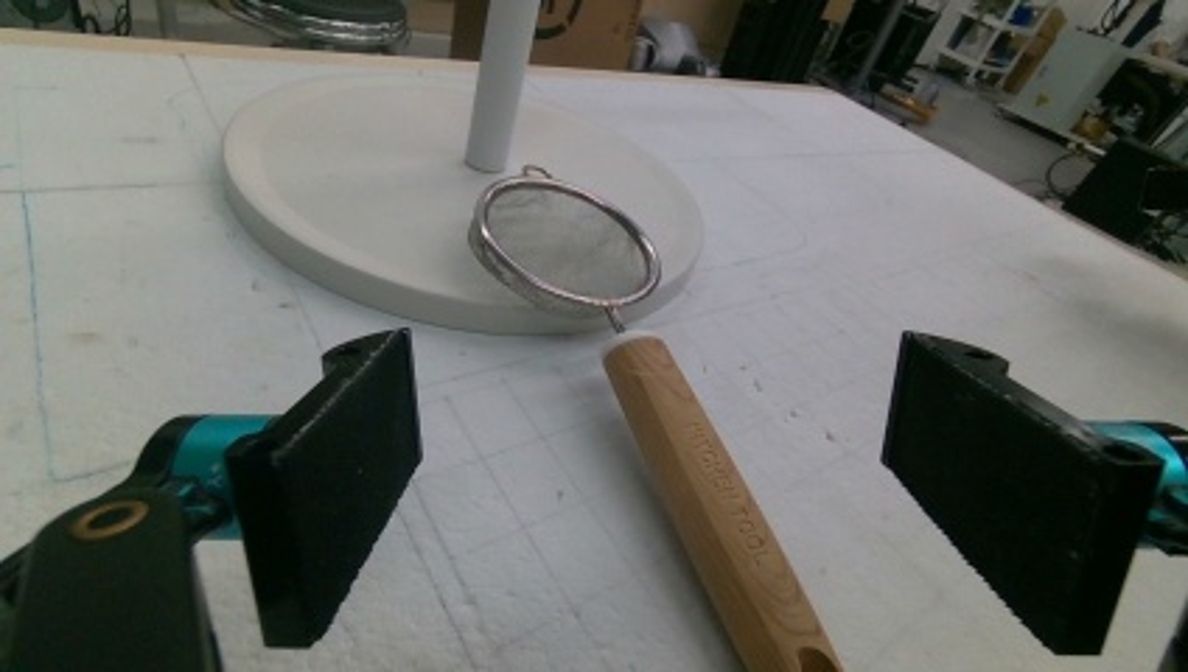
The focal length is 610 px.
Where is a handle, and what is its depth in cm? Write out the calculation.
Pixel: (732, 544)
Edge pixels: (679, 530), (749, 495)
Apparent size = √((749 − 679)² + (530 − 495)²) = 78 px
Physical size ≈ 2.1 cm
Distance from the camera = focal length × physical size ÷ apparent size = 610 × 2.1 ÷ 78 = 16.4 cm
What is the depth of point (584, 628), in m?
0.14
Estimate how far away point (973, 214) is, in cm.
45.4
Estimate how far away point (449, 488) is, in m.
0.16
